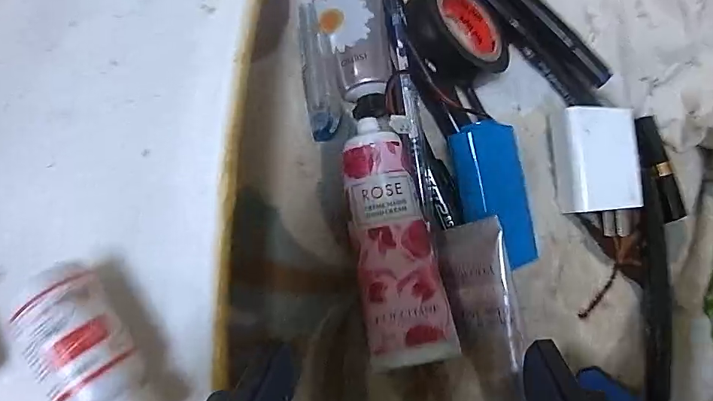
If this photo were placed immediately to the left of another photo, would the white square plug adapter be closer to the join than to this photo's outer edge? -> yes
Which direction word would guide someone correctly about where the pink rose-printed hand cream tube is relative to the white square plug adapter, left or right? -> left
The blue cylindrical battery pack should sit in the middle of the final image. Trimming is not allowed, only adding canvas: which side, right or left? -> right
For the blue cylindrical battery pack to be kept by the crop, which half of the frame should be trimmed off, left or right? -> left
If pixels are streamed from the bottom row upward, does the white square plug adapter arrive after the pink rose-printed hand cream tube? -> yes
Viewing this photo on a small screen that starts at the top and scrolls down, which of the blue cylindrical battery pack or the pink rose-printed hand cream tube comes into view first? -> the blue cylindrical battery pack
